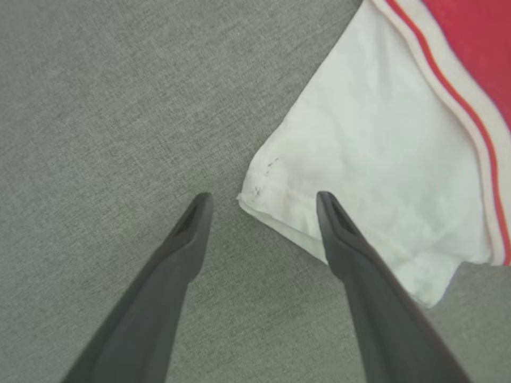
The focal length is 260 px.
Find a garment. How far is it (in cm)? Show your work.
Position in the image: (369, 142)
Opposite edges: (297, 99), (487, 232)
Size in the image = sqrt((487 - 297)**2 + (232 - 99)**2) = 232 px
True size ~ 12.1 cm
Depth = focal length * true size / size in the image = 260 * 12.1 / 232 = 13.6 cm
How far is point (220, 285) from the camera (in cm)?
14.4
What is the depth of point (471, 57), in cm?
12.3
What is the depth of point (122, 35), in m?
0.142
